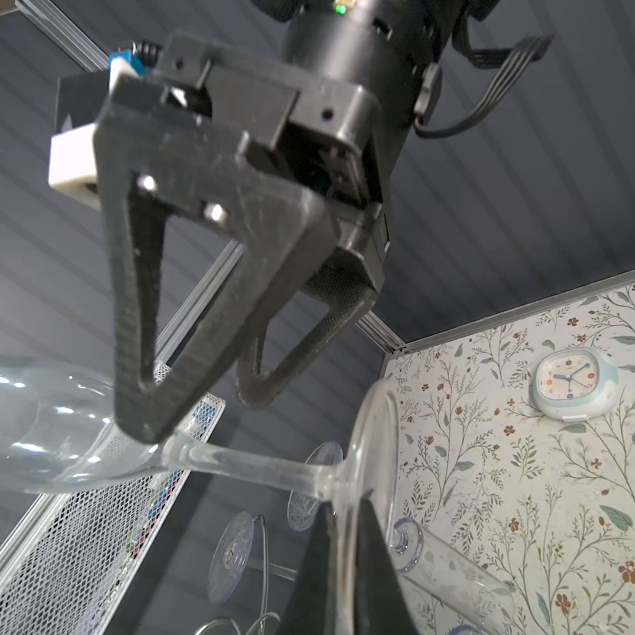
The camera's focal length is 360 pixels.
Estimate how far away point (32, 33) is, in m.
0.60
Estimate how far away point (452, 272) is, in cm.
73.6
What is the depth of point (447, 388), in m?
0.70
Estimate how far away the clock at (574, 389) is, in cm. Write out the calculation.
Physical size: about 9.9 cm
Edges: (573, 348), (576, 421)
Apparent size = sqrt((576 - 573)^2 + (421 - 348)^2) = 73 px
Distance = focal length * physical size / apparent size = 360 * 9.9 / 73 = 48.8 cm
